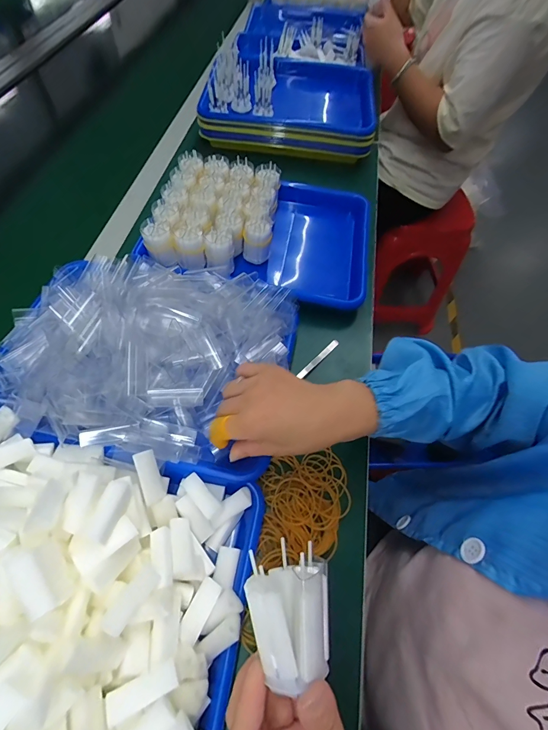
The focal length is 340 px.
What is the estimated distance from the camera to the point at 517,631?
0.219m

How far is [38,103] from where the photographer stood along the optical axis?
1722mm

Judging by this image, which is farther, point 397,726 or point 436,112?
point 436,112

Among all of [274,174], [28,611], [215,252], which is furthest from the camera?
[274,174]

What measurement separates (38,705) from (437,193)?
1238 mm

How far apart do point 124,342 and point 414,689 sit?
406 mm

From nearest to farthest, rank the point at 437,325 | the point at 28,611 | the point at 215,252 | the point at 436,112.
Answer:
the point at 28,611, the point at 215,252, the point at 436,112, the point at 437,325

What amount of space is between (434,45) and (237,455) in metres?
1.203

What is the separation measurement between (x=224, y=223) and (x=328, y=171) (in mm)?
400

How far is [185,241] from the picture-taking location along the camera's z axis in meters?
0.461

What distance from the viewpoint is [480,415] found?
34.6 cm

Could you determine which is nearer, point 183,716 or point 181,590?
point 183,716

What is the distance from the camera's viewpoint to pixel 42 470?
31.7cm

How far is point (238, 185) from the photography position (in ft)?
1.745

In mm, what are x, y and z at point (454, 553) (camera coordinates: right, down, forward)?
(148, 155, 282)

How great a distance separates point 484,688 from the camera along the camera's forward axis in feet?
0.716

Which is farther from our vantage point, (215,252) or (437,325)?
(437,325)

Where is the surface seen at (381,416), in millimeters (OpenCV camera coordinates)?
(95, 46, 304)

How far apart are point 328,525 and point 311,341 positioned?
238 millimetres

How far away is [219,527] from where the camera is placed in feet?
1.084

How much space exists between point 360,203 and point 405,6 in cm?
101.1

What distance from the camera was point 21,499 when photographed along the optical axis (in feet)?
0.961

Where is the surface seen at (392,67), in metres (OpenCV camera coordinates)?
(0.312, -0.782, 0.902)
